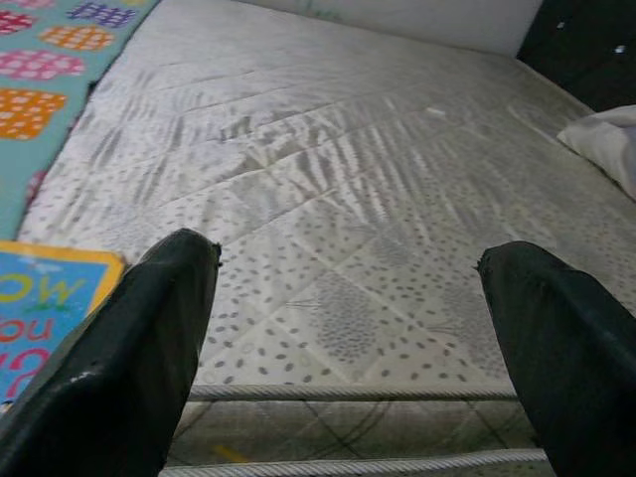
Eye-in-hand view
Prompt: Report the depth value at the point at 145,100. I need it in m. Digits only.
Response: 0.651

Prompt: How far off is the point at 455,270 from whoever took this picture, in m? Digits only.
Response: 0.485

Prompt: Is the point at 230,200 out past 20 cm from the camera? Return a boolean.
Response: True

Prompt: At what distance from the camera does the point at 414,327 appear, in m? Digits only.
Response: 0.403

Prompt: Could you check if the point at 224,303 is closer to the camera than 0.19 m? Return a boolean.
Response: False

